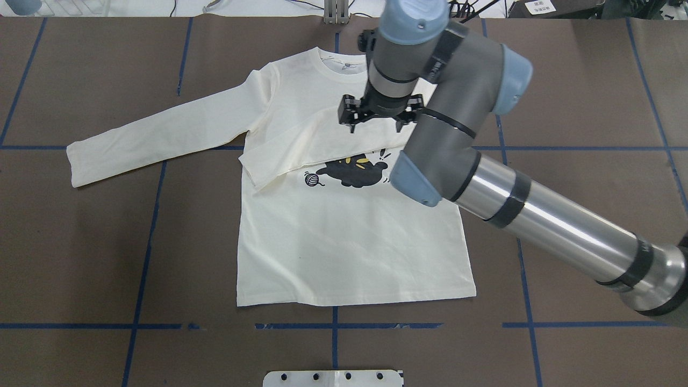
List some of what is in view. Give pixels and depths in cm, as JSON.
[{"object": "aluminium frame post", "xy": [336, 12], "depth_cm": 99.1}]
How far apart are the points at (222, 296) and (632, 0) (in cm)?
143.2
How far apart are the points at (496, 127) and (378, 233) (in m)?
0.406
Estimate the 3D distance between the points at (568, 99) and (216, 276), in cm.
94.3
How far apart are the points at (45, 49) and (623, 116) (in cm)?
149.5
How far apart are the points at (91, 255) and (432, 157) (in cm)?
74.8
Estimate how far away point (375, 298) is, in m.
0.770
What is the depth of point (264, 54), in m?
0.991
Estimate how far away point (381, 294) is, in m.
0.773
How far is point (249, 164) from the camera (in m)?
0.878
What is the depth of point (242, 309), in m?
0.764
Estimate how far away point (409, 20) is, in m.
0.430
